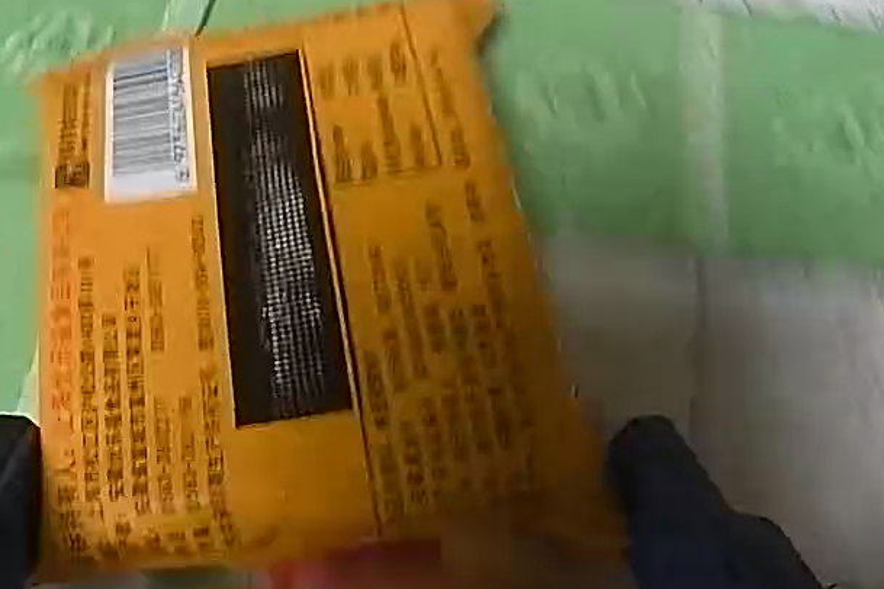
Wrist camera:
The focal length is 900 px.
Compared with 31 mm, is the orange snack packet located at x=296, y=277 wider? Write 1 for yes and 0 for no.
1
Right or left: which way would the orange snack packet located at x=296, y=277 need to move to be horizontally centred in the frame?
right
